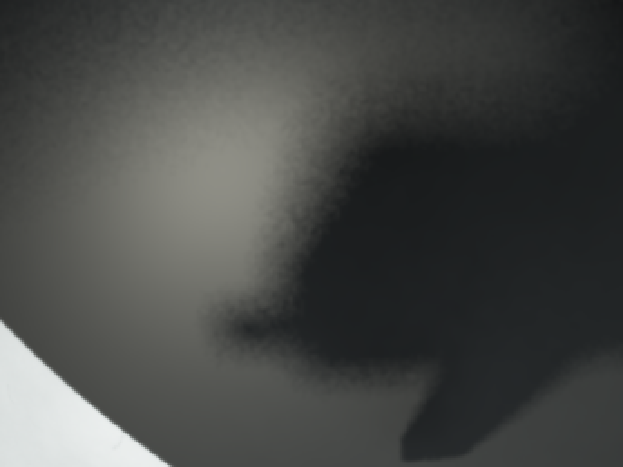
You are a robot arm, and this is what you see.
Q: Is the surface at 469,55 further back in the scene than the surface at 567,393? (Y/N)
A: N.
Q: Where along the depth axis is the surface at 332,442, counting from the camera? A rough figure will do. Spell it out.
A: One hundred fifteen millimetres.
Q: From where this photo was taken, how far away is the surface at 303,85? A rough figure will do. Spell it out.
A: Seventy-eight millimetres.
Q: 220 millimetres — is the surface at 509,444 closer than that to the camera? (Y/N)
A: Y.
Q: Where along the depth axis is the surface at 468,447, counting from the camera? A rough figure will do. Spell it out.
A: One hundred fourteen millimetres.
